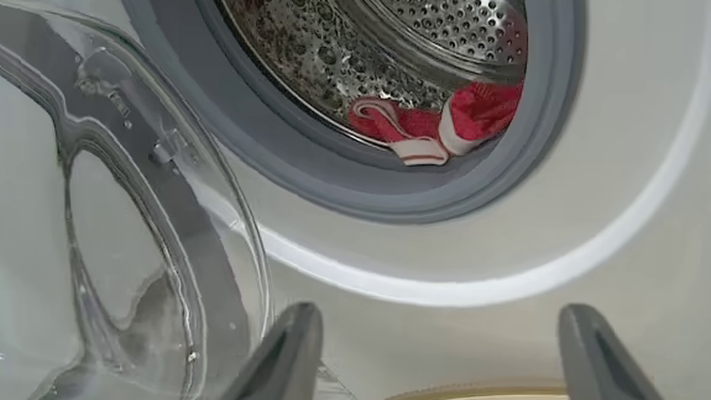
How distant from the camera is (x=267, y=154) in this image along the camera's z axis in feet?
1.669

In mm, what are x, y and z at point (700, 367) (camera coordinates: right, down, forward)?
(251, 119, 411)

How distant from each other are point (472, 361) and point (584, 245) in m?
0.169

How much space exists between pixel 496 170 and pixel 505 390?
0.203 m

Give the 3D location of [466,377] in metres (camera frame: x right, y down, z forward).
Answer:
(0.102, 0.162, 0.545)

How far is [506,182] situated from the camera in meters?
0.405

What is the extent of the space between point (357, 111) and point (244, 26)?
11.4 centimetres

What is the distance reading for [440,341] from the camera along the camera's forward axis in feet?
1.727

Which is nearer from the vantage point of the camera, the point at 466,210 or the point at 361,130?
the point at 466,210

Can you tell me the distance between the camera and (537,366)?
1.600 feet

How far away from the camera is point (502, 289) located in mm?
460

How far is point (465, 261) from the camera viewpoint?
474 millimetres

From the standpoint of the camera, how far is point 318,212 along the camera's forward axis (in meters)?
0.526

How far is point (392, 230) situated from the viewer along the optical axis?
492 millimetres

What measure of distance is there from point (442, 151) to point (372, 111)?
0.245 feet

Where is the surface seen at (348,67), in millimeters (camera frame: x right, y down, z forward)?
(-7, -150, 747)

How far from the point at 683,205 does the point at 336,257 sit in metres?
0.295

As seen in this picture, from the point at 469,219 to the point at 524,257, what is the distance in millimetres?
50

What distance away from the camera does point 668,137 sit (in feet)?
1.107
